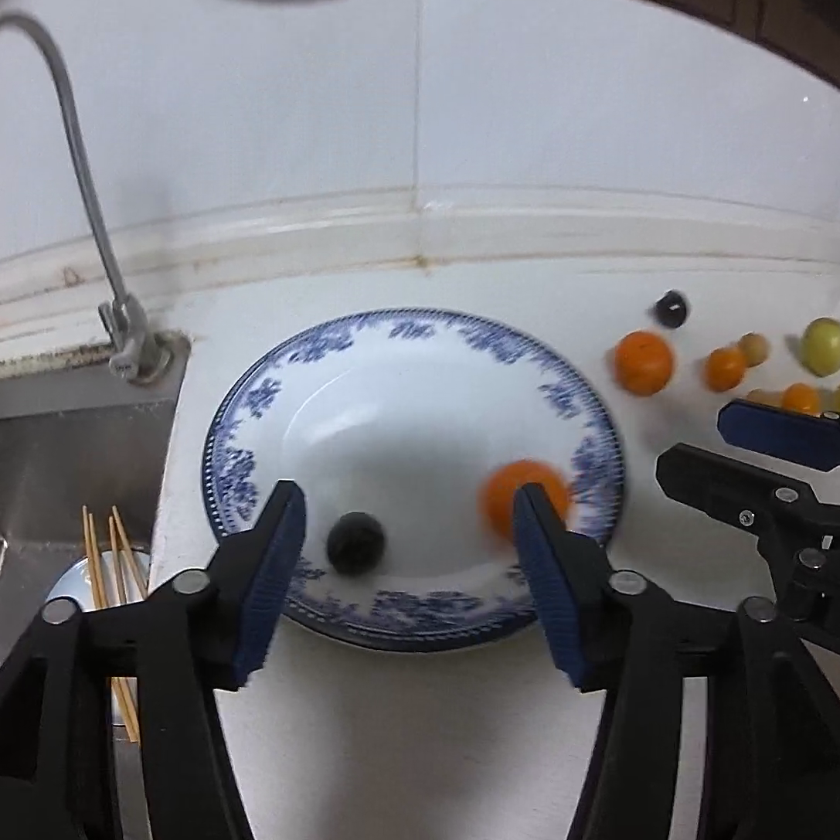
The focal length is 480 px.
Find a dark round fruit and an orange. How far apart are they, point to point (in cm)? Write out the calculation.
Dark round fruit: pixel (356, 539), depth ≈ 18.8 cm
Orange: pixel (644, 360), depth ≈ 26.4 cm
Gap in the image plane ≈ 18.2 cm
Depth gap = 26.4 - 18.8 = 7.6 cm
Distance = √(gap in the image plane² + depth gap²) = √(18.2² + 7.6²) = 19.7 cm
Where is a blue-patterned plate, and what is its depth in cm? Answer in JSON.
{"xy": [390, 413], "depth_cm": 26.5}
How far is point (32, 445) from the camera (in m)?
0.285
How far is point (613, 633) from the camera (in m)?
0.068
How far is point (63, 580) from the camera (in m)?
0.297
